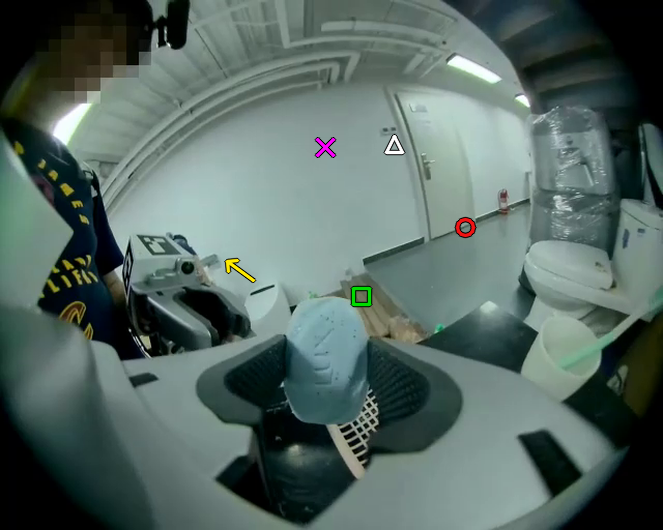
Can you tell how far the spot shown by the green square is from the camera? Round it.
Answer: 5 ft
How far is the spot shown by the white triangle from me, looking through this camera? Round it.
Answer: 5 ft
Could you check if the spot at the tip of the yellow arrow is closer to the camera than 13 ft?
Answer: yes
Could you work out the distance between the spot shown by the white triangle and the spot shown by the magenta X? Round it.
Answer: 3 ft
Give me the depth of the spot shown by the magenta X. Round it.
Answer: 5 ft
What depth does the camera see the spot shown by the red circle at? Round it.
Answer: 6 ft
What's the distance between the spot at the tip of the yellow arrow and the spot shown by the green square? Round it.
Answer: 5 ft
